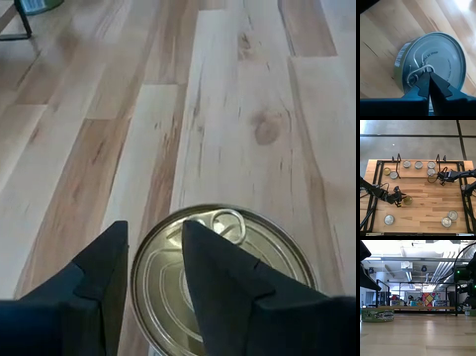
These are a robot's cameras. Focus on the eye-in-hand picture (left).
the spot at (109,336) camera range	65 millimeters
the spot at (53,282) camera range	61 millimeters
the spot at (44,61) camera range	343 millimeters
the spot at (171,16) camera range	386 millimeters
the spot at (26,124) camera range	278 millimeters
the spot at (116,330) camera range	75 millimeters
